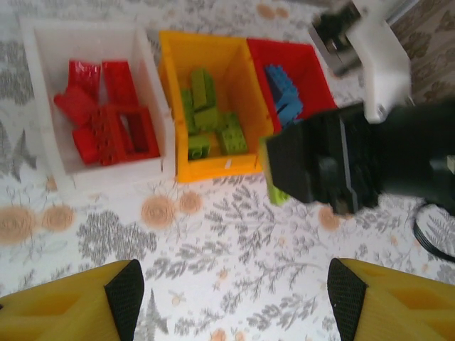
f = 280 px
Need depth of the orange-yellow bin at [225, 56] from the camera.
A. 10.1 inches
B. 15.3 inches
B
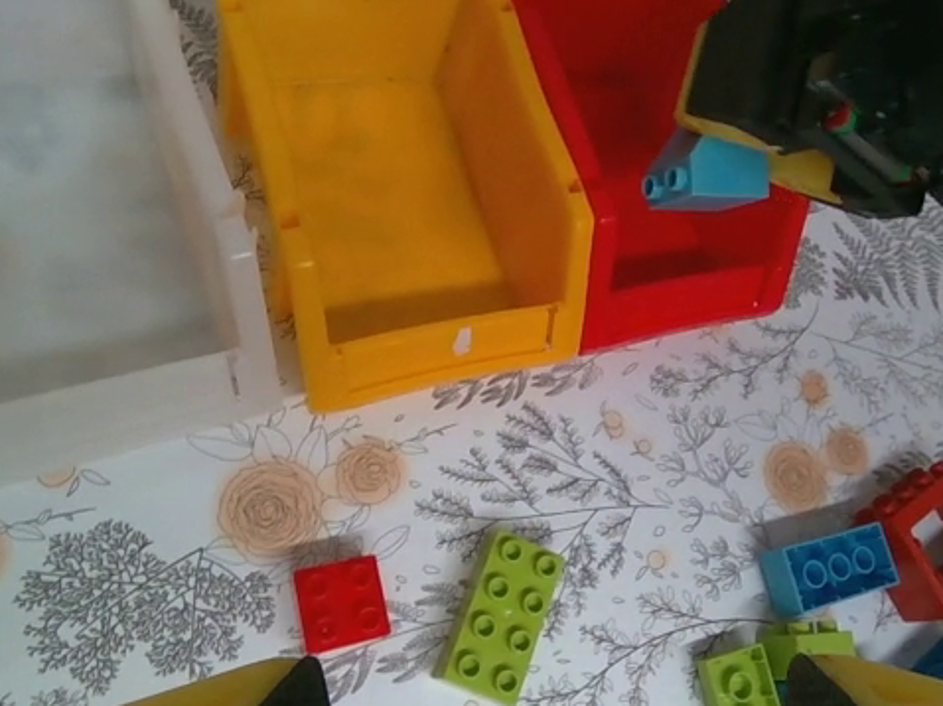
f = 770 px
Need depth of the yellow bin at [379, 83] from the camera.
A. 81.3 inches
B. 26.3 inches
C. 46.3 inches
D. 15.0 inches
D
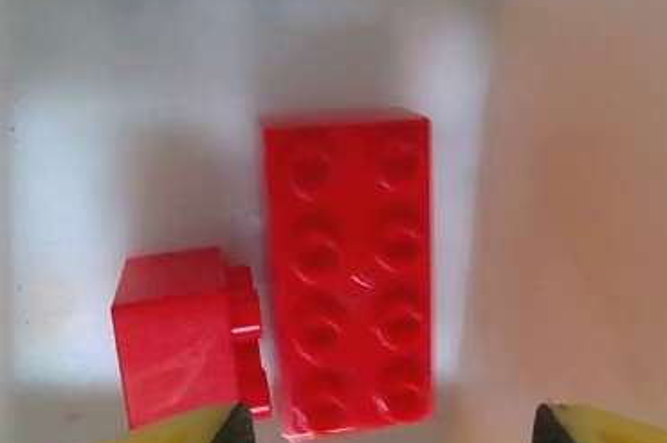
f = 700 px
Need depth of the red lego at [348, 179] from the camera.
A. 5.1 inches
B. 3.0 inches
A
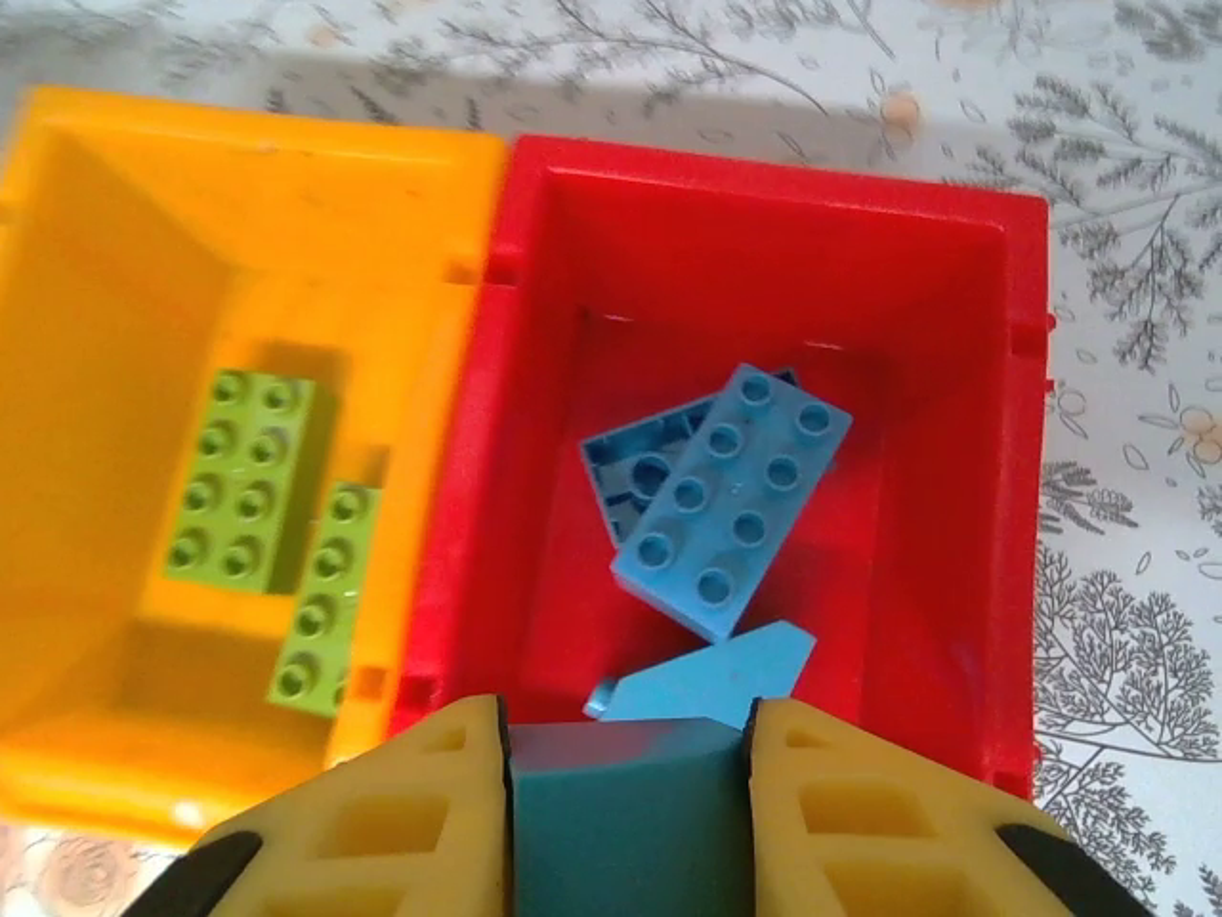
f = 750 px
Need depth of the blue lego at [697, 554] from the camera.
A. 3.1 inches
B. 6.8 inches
B
